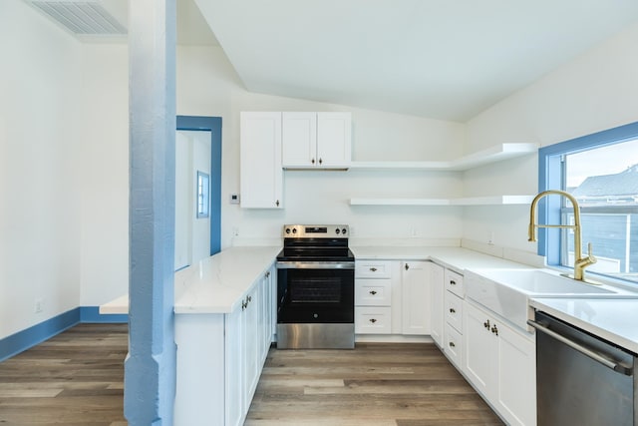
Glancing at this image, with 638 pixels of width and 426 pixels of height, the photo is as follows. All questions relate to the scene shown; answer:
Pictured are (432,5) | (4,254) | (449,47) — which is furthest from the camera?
(4,254)

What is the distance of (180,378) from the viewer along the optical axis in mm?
1394

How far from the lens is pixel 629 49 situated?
155cm

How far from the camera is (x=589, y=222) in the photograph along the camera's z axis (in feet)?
6.30

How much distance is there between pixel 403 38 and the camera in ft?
6.55

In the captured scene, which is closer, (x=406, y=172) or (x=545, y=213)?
(x=545, y=213)

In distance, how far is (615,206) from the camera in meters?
1.72

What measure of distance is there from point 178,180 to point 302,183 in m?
2.52

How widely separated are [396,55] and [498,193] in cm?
159

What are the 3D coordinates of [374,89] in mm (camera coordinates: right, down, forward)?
(546, -1221, 2848)

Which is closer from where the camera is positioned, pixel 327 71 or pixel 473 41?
pixel 473 41

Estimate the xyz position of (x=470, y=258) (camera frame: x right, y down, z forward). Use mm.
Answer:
(1344, 408, 2566)

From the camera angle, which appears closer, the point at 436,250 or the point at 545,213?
the point at 545,213

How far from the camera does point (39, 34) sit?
2.73 m

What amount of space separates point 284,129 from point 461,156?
2072 mm

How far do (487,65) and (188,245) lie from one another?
4.74 metres

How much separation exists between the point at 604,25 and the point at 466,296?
1777mm

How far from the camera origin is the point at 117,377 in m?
2.26

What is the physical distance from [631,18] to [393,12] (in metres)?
1.22

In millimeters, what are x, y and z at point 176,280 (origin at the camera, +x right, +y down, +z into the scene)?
(-877, 418, 1779)

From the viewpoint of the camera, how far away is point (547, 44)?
70.2 inches

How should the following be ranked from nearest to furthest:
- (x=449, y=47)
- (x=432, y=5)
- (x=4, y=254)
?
(x=432, y=5)
(x=449, y=47)
(x=4, y=254)

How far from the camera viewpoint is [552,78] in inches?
80.9
